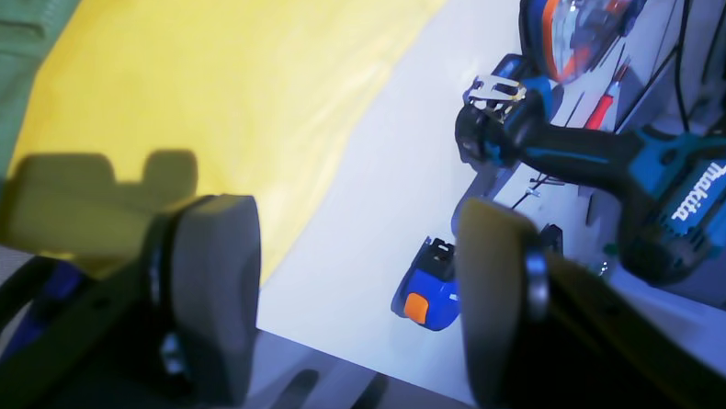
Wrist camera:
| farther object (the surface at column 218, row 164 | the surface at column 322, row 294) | The surface at column 322, row 294 |
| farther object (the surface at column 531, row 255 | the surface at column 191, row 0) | The surface at column 191, row 0 |
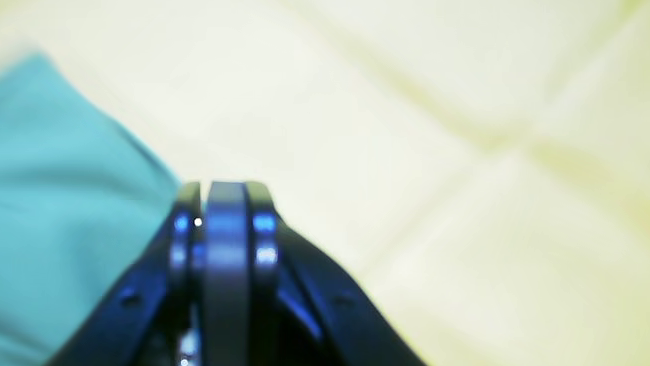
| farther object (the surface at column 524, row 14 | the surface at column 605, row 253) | The surface at column 524, row 14 |
